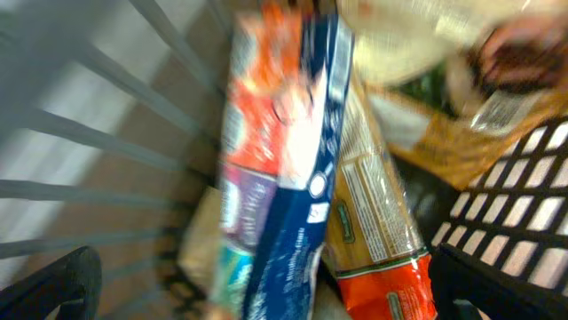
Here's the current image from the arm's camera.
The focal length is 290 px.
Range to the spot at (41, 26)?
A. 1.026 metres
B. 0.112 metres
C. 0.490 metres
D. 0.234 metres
B
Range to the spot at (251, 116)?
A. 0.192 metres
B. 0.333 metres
A
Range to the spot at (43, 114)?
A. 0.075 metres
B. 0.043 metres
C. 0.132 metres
C
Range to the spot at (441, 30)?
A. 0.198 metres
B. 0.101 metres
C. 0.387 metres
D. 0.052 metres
A
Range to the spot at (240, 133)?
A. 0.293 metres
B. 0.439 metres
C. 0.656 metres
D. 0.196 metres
D
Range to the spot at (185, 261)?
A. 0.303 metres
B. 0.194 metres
A
